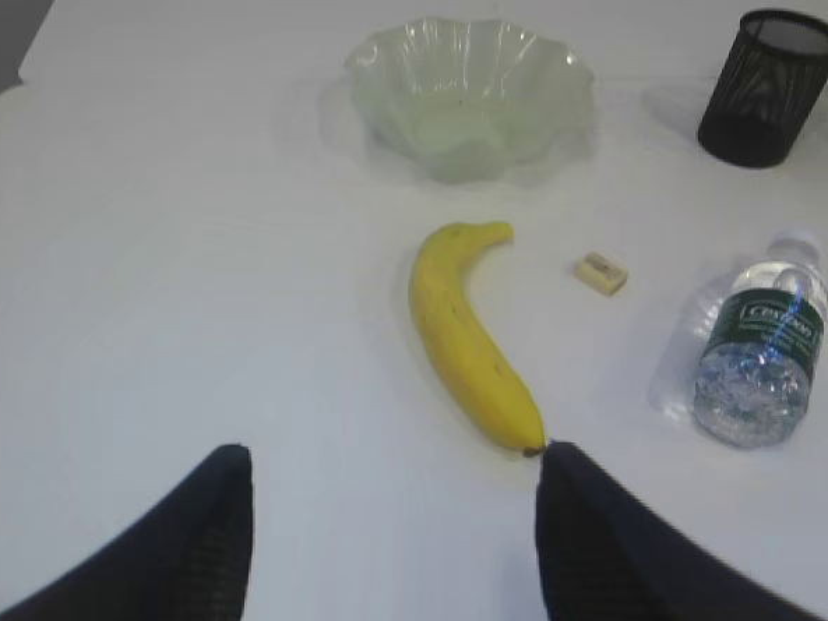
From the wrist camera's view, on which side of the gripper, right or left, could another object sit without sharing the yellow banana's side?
left
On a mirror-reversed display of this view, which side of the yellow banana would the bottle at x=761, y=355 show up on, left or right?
left
